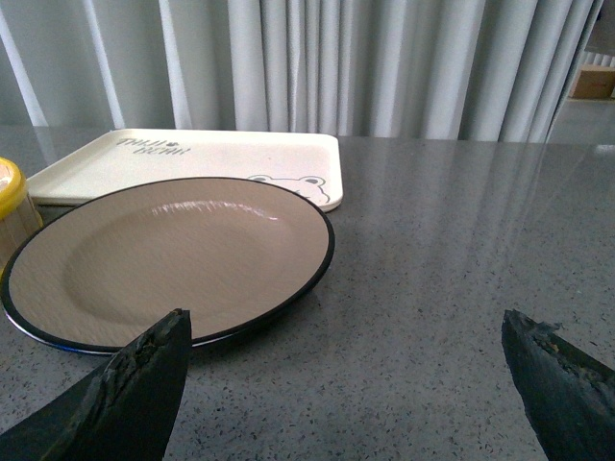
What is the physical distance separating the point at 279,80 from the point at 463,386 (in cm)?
56.9

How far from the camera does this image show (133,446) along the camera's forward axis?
2.90 inches

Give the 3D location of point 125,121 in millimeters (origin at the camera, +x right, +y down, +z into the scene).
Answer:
(-337, -210, 703)

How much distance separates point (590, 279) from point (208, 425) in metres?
0.335

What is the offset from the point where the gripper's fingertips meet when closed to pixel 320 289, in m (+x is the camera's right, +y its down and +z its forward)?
(0.003, 0.022, 0.215)

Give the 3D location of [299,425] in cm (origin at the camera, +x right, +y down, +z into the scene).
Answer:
(-0.5, 10.6, 21.2)

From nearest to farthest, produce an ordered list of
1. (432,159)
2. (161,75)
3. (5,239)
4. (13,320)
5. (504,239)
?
(13,320), (5,239), (504,239), (432,159), (161,75)

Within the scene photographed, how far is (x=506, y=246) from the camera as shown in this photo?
38.0 cm

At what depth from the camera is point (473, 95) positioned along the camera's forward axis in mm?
682

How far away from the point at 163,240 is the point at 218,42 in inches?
18.15

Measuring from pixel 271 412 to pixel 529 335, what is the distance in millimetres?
169

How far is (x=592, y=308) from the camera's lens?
30.0cm

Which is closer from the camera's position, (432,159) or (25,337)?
(25,337)

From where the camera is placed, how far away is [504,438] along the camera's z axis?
207 millimetres

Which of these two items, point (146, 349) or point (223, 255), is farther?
point (223, 255)

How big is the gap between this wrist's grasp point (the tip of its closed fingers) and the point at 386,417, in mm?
147

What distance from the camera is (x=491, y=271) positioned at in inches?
13.51

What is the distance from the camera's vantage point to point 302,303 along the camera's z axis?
0.299 metres

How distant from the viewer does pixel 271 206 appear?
35.2 cm

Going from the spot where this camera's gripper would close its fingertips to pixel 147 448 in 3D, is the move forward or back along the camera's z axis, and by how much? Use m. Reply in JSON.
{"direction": "back", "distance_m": 0.021}

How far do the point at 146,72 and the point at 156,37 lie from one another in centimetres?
6.4

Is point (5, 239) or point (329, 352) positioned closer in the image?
point (329, 352)

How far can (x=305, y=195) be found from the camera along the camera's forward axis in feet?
1.539

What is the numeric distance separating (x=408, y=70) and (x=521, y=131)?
0.232 m

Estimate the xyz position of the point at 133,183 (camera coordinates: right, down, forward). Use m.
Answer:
(-0.228, -0.067, 0.497)

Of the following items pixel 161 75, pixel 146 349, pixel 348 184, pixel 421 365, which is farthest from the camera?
pixel 161 75

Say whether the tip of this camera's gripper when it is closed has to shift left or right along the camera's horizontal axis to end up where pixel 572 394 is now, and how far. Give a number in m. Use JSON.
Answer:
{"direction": "right", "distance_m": 0.045}
